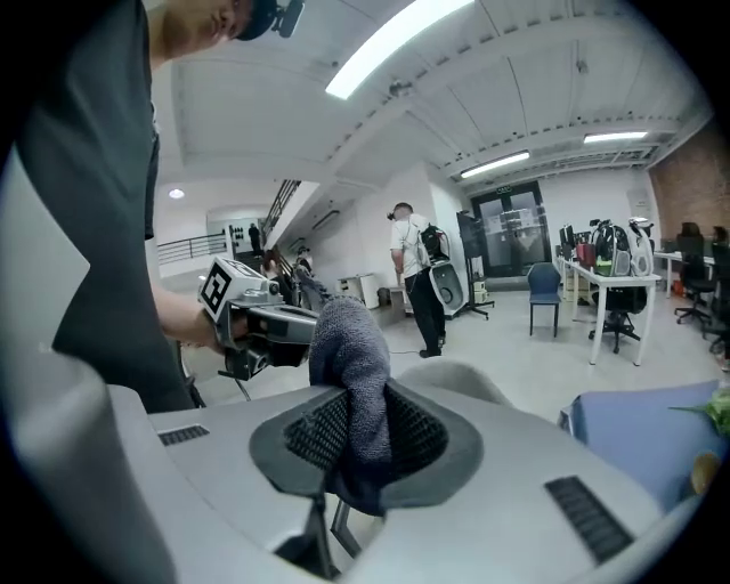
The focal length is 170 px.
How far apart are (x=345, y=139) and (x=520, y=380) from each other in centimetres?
347.5

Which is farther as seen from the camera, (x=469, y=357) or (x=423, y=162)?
(x=423, y=162)

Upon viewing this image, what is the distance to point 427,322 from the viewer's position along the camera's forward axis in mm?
1850

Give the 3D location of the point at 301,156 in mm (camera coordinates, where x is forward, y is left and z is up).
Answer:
(2114, 1030, 2085)

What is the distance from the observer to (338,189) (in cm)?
344.9

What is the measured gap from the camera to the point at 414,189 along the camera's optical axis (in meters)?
2.84

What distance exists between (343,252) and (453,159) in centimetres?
345.4

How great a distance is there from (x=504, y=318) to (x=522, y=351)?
3.649ft

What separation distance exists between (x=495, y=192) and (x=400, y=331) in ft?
15.47

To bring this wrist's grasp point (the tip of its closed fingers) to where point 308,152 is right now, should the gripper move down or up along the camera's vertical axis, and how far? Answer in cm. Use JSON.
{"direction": "up", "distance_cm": 215.4}

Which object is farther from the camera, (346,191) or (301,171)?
(346,191)

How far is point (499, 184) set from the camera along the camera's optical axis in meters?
3.29

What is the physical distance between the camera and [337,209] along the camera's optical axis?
4.41 m

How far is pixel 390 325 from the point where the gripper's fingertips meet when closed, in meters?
3.42

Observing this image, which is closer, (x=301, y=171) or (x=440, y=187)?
(x=301, y=171)

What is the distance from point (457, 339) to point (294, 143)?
3.51 meters

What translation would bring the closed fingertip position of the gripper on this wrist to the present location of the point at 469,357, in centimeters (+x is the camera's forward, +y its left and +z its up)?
(161.3, -111.8, -65.2)

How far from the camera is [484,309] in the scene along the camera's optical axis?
305.4cm

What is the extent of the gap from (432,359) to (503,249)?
533.8 centimetres

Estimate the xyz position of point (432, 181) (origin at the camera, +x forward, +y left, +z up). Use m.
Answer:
(2.708, -1.139, 2.038)

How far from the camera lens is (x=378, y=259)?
388.1cm

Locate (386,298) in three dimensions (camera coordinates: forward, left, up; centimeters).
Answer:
(387.5, -36.7, -8.6)

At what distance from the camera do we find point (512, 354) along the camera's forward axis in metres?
1.51

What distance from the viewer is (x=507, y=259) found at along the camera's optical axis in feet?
13.43

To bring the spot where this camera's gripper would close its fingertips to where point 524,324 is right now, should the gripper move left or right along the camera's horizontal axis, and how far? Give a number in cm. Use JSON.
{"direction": "right", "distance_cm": 224.6}

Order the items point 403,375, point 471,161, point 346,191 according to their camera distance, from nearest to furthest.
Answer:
point 403,375 < point 471,161 < point 346,191

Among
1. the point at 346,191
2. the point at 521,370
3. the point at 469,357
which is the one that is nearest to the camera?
the point at 521,370
